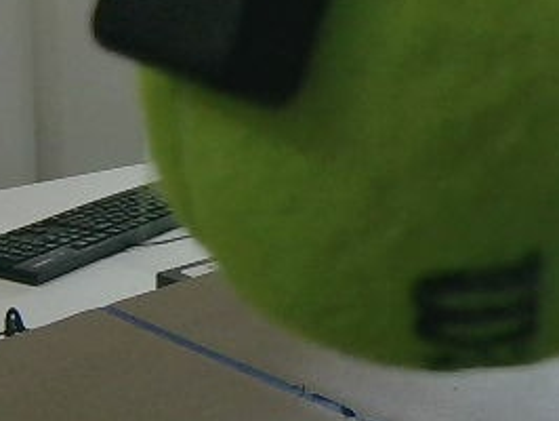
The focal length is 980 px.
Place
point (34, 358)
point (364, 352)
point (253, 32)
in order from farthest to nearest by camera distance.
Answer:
point (34, 358) > point (364, 352) > point (253, 32)

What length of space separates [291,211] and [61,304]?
1040 mm

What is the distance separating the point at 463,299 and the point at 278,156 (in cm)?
2.4

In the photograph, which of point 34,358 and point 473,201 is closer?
point 473,201

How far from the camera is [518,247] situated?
0.319 ft

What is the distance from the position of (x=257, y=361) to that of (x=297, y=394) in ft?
0.20

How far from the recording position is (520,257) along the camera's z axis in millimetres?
98

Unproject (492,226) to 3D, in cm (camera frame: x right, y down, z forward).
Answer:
(2.1, 0.2, 9.6)

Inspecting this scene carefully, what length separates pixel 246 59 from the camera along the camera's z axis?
0.09m

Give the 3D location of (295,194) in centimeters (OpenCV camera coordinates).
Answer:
(0.2, -0.2, 10.0)

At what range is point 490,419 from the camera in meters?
0.65

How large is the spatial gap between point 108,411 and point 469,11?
0.61m

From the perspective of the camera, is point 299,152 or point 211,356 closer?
point 299,152

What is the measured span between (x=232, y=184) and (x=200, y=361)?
0.65 meters

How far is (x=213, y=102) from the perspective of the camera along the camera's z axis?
9.8 cm

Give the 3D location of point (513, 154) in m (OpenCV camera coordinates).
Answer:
(0.022, -0.005, 0.091)

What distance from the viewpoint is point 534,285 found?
0.329 ft

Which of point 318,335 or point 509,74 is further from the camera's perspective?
point 318,335

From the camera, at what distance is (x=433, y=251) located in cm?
9.8

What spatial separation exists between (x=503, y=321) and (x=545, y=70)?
0.03 meters

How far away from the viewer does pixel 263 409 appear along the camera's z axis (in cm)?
67.0

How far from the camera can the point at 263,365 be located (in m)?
0.73

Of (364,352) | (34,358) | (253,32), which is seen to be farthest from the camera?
(34,358)
